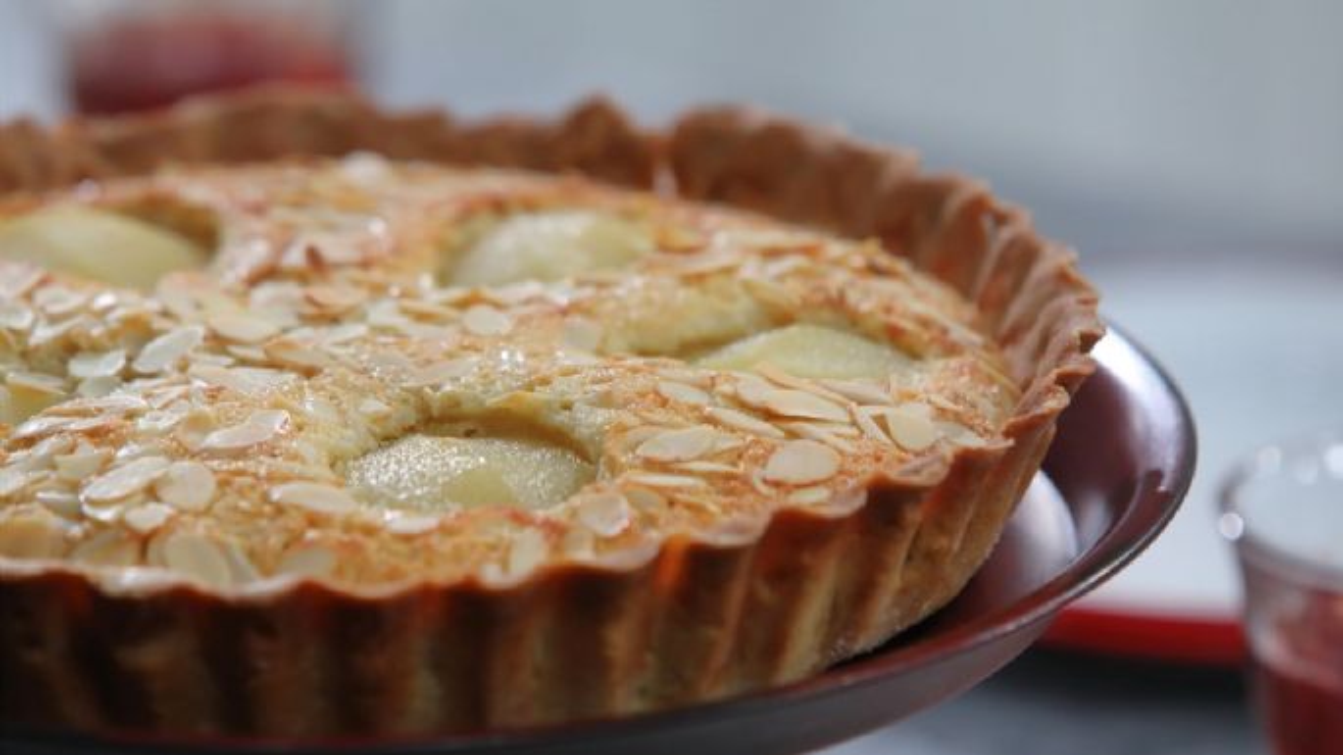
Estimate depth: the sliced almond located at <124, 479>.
~47.6 centimetres

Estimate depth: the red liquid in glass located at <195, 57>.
~84.3 centimetres

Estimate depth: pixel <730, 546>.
~44.8 centimetres

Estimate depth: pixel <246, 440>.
~48.5 centimetres

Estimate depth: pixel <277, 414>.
~49.1 centimetres

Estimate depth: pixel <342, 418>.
~49.4 centimetres

